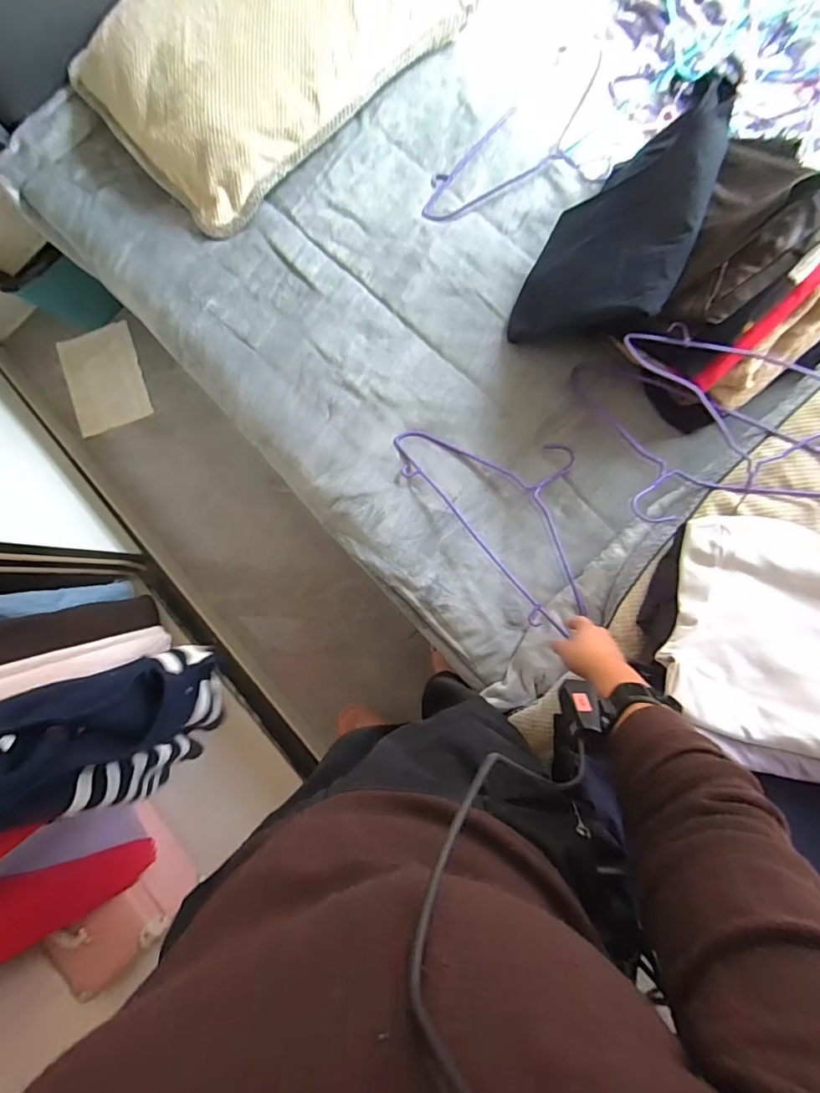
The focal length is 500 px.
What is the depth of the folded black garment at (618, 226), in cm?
76.0
